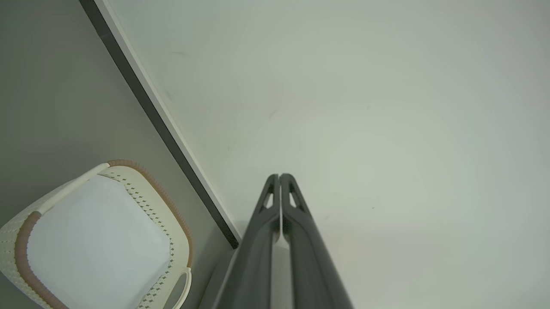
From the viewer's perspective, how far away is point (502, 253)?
733 mm

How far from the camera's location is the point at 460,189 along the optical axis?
2.061 ft

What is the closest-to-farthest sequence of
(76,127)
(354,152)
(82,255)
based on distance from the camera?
(82,255)
(76,127)
(354,152)

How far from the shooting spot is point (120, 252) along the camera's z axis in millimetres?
412

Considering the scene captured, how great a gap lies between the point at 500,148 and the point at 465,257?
48.6 centimetres

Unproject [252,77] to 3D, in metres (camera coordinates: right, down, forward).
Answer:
(-0.060, -0.221, 0.536)

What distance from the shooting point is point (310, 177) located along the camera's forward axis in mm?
679

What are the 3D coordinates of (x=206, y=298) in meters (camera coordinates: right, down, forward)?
(-0.220, 0.425, 0.648)

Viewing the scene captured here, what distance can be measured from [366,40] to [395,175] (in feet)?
1.286

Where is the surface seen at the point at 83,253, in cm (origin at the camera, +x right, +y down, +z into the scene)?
(-33.7, 15.8, 35.0)

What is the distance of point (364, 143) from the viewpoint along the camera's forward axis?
1.952 ft

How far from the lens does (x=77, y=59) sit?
0.458m

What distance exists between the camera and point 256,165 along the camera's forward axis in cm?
68.1

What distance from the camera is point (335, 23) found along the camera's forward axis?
0.452 meters

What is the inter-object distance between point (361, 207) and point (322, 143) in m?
0.288

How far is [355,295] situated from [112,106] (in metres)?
1.229

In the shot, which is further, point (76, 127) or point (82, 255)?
point (76, 127)

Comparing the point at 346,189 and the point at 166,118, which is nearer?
the point at 166,118

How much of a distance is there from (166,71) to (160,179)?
0.311m

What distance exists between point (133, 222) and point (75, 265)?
0.402 ft

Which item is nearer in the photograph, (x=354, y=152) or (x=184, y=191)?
(x=354, y=152)

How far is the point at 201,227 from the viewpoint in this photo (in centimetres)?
77.4

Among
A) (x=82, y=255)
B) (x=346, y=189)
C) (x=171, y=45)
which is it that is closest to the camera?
(x=82, y=255)
